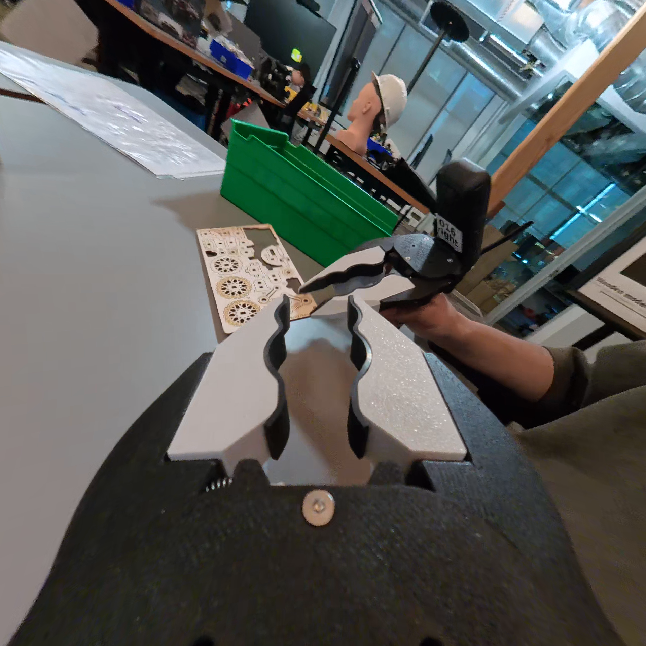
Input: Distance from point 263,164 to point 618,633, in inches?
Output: approximately 20.2 in
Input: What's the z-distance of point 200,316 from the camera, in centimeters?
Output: approximately 23.6 cm
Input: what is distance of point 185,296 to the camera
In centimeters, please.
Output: approximately 24.3 cm
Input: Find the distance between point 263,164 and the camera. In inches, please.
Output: approximately 15.0 in
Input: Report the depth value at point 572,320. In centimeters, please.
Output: approximately 240.6 cm
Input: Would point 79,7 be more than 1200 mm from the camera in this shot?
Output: yes
